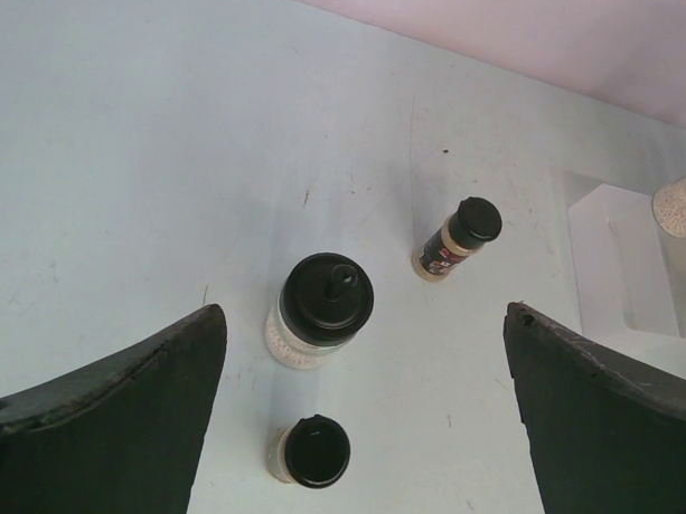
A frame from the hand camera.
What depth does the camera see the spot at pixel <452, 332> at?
46.2 centimeters from the camera.
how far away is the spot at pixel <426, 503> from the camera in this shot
Maybe 39.3 centimeters.
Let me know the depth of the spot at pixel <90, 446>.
I'd estimate 7.8 centimeters.
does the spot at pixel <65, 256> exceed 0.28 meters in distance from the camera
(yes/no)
yes
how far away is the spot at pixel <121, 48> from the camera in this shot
The depth is 48.8 centimeters.
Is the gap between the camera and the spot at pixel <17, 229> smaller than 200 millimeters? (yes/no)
no
